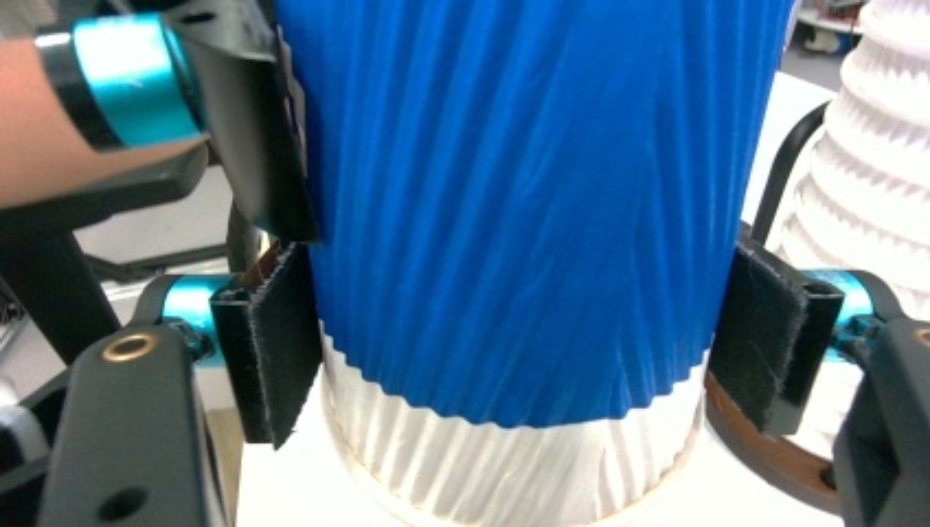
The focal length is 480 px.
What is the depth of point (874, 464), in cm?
6.8
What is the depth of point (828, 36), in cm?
226.6
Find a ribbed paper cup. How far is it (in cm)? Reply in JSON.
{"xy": [534, 128], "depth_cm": 5.6}
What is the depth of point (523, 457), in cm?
7.7
